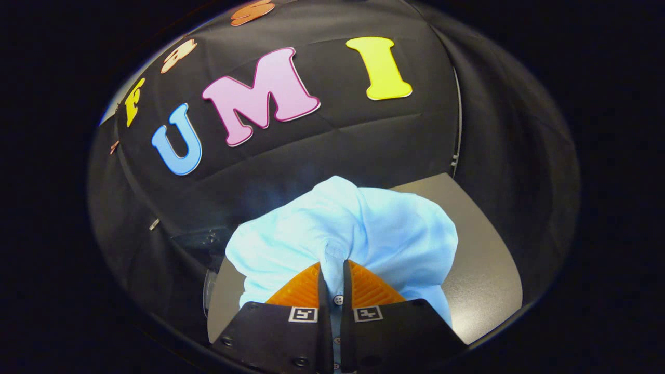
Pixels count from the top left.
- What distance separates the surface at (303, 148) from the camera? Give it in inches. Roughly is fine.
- I'd say 22 in.
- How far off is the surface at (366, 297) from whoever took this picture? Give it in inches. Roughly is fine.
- 3 in.
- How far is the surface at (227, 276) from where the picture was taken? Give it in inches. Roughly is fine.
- 7 in, roughly.
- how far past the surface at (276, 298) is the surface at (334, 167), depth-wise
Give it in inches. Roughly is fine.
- The surface at (334, 167) is 21 in farther back.
